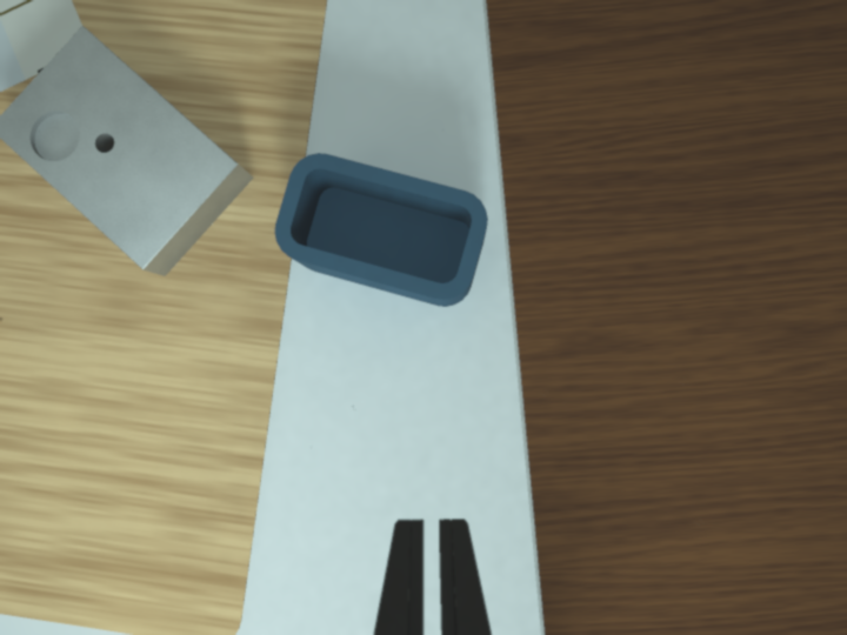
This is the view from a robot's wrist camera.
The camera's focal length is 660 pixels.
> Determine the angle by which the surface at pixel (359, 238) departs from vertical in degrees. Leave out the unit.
90
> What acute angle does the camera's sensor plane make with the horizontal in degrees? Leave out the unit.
5
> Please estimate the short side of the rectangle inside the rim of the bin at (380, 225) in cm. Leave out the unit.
4
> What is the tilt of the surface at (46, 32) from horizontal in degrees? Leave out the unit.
0
